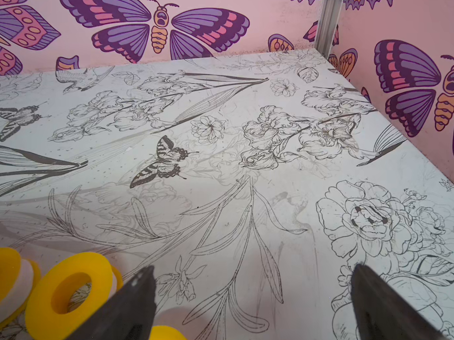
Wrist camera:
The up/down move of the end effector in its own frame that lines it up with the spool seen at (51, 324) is 8.7 cm down.
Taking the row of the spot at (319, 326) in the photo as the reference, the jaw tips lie above it.
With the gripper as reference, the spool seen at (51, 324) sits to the left.
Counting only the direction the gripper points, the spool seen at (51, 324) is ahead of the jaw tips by 2.9 cm.
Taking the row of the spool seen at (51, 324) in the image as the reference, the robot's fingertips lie above it.
